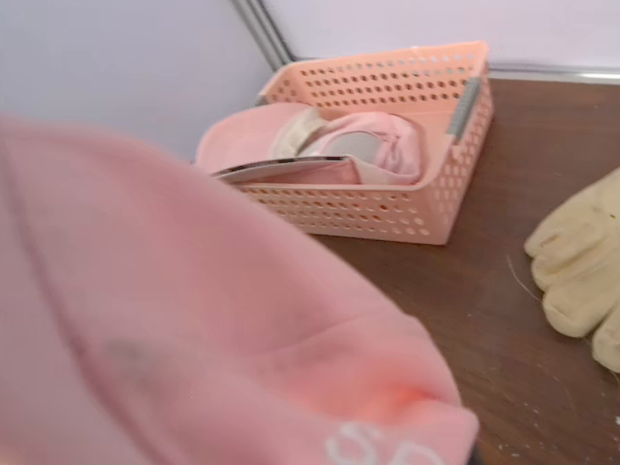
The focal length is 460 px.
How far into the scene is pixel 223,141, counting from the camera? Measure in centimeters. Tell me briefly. The z-distance from the camera to pixel 223,141 is 54.1 centimeters.
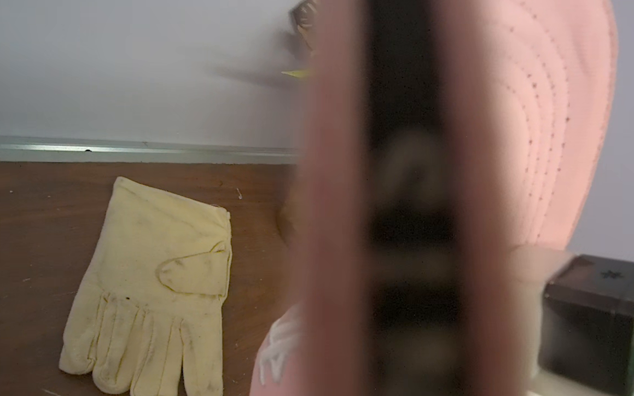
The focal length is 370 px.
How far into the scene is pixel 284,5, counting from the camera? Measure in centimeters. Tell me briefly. The z-distance from the camera to pixel 284,5 is 48.2 centimeters.
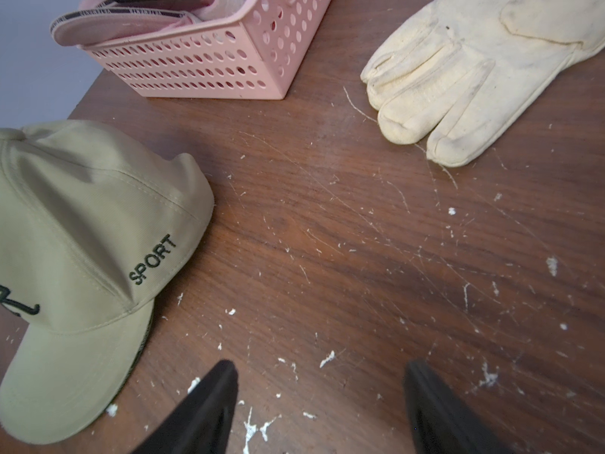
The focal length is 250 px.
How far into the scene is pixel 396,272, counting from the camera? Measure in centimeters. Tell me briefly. The z-distance from the camera to pixel 396,272 is 16.9 centimeters.
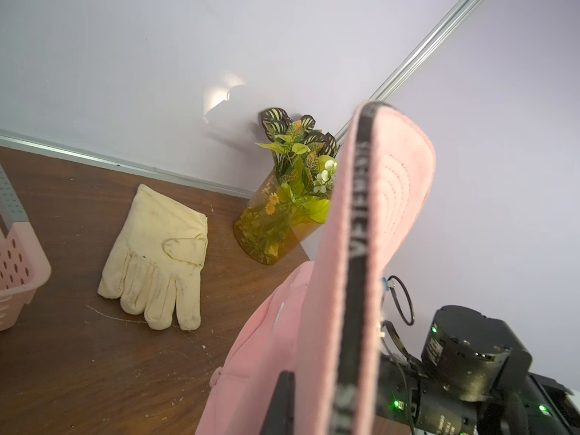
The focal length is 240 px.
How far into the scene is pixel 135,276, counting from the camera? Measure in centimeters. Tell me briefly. The z-distance from the camera to pixel 135,276 is 33.5 centimeters.
